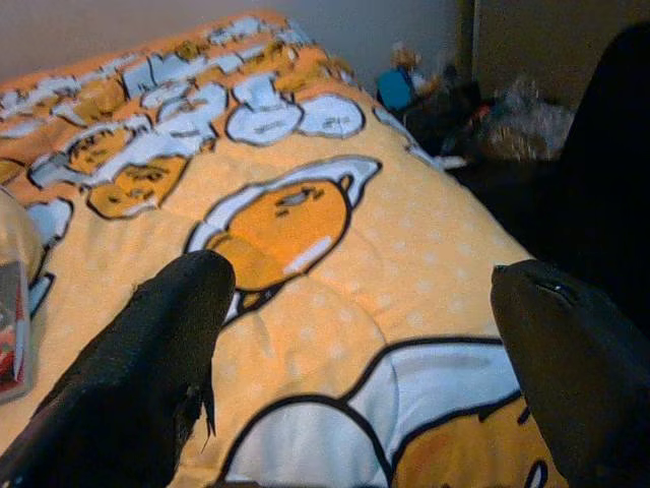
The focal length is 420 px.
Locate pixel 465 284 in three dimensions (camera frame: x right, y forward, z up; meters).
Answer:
(0.097, 0.293, -0.028)

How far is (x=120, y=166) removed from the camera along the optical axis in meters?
0.534

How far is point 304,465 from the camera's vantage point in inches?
9.66

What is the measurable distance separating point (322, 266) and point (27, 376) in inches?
9.17

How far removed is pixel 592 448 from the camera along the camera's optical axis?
6.6 centimetres

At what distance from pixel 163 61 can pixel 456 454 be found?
917 mm

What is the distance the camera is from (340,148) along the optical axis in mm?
451

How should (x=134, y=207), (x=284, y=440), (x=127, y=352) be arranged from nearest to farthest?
(x=127, y=352), (x=284, y=440), (x=134, y=207)

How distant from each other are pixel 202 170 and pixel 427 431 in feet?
1.202

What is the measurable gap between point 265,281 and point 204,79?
22.98 inches

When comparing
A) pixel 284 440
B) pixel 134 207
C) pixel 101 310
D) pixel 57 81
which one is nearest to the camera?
pixel 284 440

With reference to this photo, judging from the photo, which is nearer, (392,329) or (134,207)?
(392,329)

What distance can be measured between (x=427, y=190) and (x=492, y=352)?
163mm

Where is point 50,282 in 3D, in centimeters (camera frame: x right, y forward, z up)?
(-26.3, 39.3, -3.6)

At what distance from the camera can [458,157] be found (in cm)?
103.5

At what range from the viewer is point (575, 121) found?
750mm

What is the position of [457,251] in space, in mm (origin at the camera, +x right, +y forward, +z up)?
(98, 313, -5)

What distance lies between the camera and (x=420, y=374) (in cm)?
25.9

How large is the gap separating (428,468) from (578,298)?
0.712 ft

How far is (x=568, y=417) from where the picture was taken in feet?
0.239

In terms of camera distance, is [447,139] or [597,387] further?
[447,139]

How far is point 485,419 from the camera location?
0.255m

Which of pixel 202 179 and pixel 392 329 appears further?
pixel 202 179
